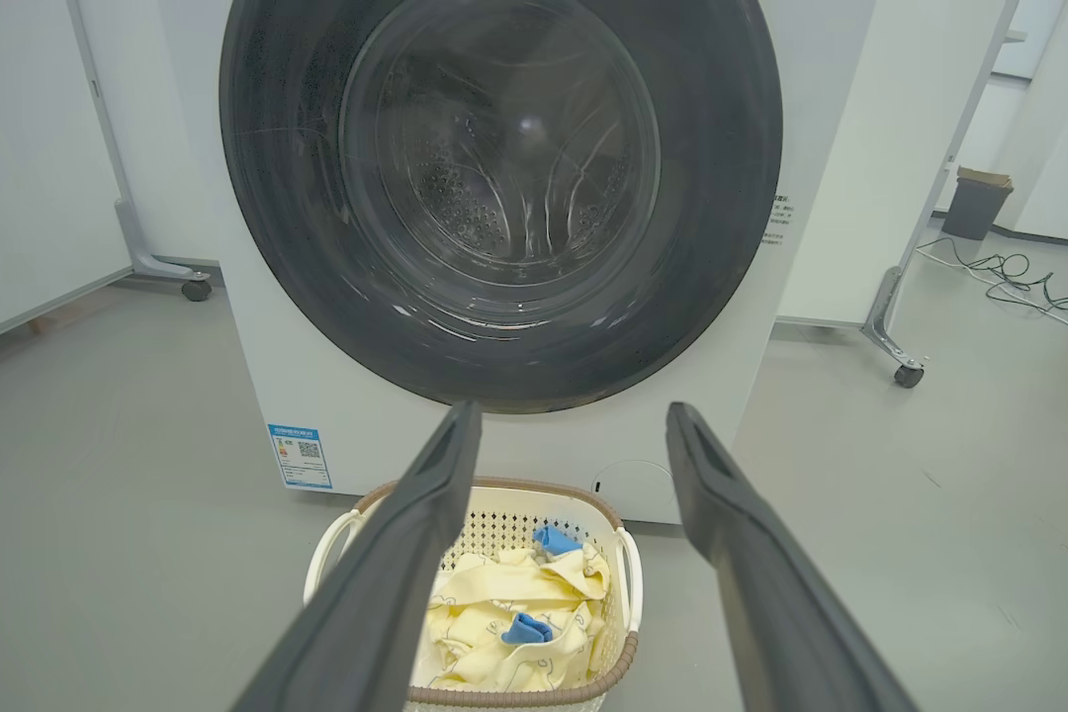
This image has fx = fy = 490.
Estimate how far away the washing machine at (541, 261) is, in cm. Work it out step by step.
Real size ≈ 58.0 cm
Opposite edges: (221, 261), (790, 261)
Size in the image = 790 - 221 = 569 px
Depth = focal length * real size / size in the image = 490 * 58.0 / 569 = 49.9 cm
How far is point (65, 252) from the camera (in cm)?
100.2
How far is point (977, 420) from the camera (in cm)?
101.7
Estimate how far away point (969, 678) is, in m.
0.542
